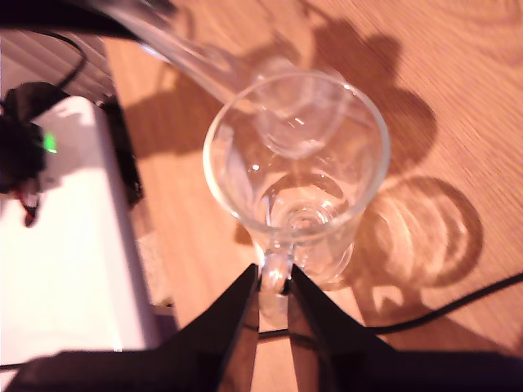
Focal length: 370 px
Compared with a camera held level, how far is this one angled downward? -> 63°
